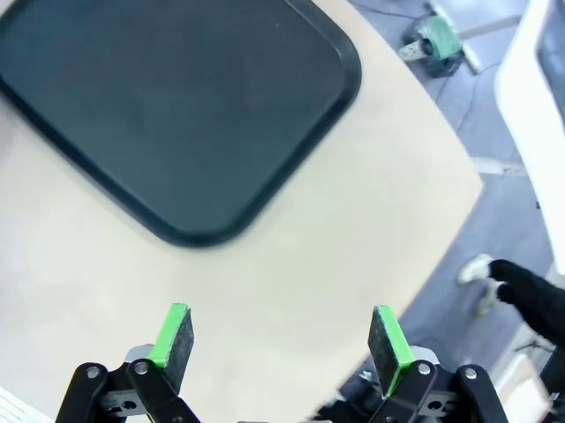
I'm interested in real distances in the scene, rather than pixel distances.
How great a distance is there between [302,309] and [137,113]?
0.842ft

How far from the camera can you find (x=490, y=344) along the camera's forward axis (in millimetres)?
2005

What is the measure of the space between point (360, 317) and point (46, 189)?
366 millimetres

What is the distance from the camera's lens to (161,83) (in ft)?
0.819

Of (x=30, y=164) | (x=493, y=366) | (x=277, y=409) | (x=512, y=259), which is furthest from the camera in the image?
(x=493, y=366)

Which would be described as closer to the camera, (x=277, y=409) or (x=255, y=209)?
(x=255, y=209)

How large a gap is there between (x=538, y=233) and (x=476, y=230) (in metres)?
0.930

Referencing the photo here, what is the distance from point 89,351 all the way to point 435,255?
0.430 metres

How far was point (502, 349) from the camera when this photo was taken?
83.24 inches

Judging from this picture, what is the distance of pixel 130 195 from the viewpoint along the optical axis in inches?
10.09

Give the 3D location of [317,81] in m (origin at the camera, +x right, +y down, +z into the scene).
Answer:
(0.034, -0.137, 0.295)

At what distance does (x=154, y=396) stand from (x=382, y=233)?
1.044ft

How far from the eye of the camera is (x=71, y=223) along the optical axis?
24.5 centimetres

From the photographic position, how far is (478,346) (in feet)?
6.369

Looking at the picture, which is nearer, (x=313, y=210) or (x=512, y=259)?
(x=313, y=210)

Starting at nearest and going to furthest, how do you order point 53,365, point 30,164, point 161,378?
1. point 161,378
2. point 30,164
3. point 53,365

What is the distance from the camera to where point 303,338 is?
34.3 centimetres

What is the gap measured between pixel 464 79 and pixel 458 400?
1.876m

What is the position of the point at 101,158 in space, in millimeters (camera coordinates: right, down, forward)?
(-158, -53, 243)

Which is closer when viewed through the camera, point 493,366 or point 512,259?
point 512,259

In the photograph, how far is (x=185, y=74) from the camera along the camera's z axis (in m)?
0.255

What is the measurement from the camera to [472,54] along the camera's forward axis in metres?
1.426

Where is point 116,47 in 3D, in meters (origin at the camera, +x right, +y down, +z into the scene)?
(-0.150, -0.155, 0.230)
